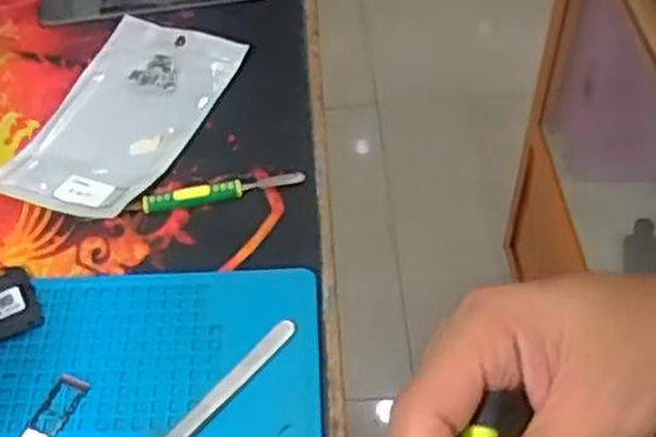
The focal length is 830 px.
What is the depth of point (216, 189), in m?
0.445
